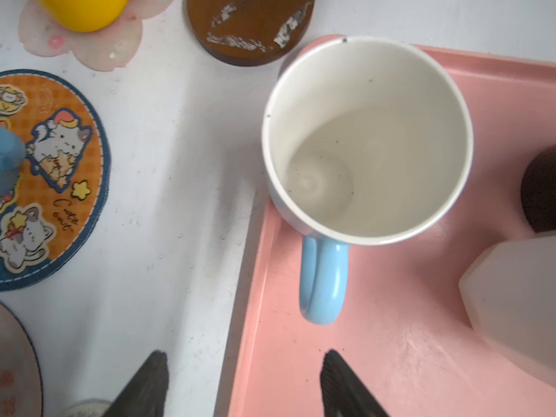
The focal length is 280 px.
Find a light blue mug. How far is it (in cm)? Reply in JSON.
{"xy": [358, 106], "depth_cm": 15.3}
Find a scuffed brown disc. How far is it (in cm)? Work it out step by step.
Location: (248, 1)
Endpoints: (188, 14), (310, 14)
Size in pixels = 310 - 188 = 122 px
Actual size ≈ 10.2 cm
Depth = focal length * actual size / size in pixels = 280 * 10.2 / 122 = 23.4 cm
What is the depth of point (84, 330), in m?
0.216
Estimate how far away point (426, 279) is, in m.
0.199
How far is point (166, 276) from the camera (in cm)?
21.7
